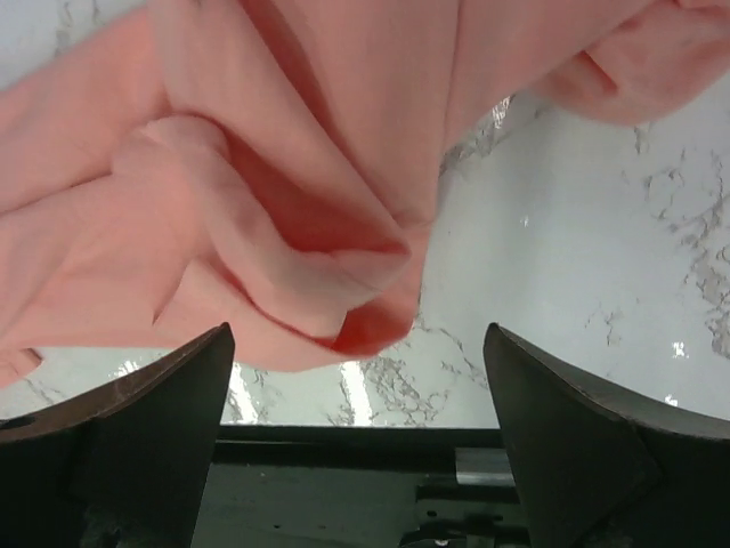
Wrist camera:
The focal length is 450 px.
### What forward distance along the gripper's pointing direction separates the fingertips from the pink cloth at column 224, row 160?
(A) 10 centimetres (B) 5 centimetres
B

### so is the pink cloth at column 224, row 160 left of the tool tip or what
(A) Yes (B) No
A

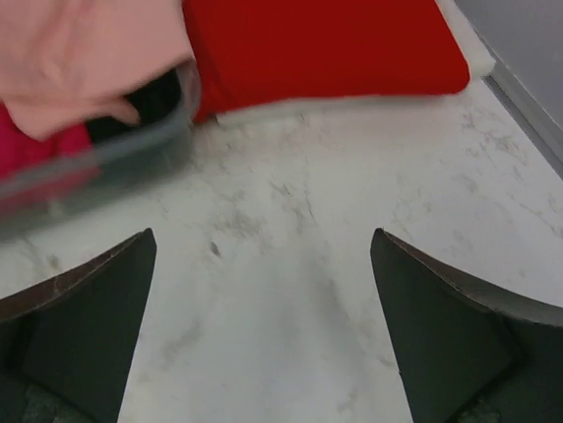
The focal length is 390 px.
### What forward distance along the gripper's pointing direction separates the fingertips from the pink cloth at column 64, row 31?
(A) 33 centimetres (B) 21 centimetres
B

### so is the pink cloth at column 64, row 31 left of the tool tip or what
(A) Yes (B) No
A

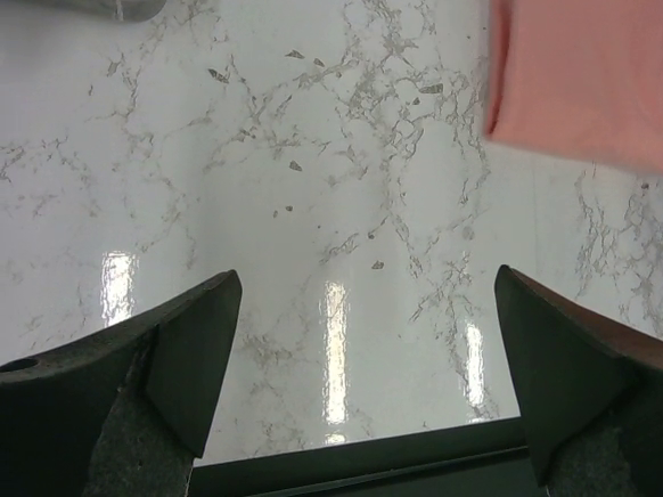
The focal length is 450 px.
### What forward distance along the gripper's pointing direction separates the fingertips from the pink cloth at column 608, row 72?
(A) 56 centimetres (B) 33 centimetres
B

### so is the pink cloth at column 608, row 72 left of the tool tip or what
(A) Yes (B) No
B

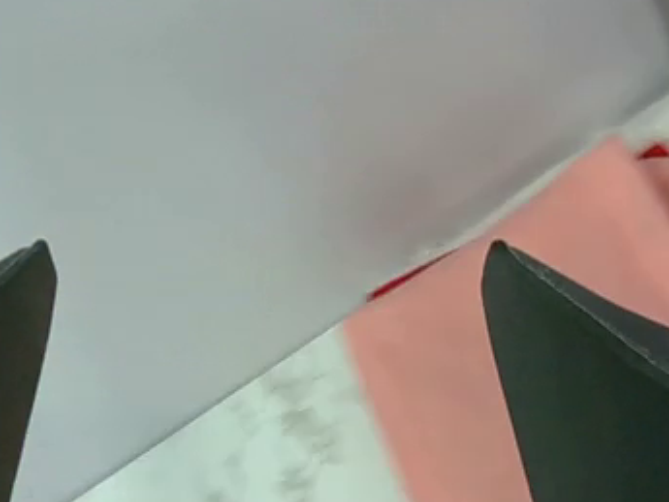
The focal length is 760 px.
### What forward distance along the gripper's pointing direction separates the fingertips from the pink cloth at column 633, row 229?
(A) 19 centimetres (B) 14 centimetres
A

### so is the pink cloth at column 633, row 229 left of the tool tip or what
(A) Yes (B) No
B

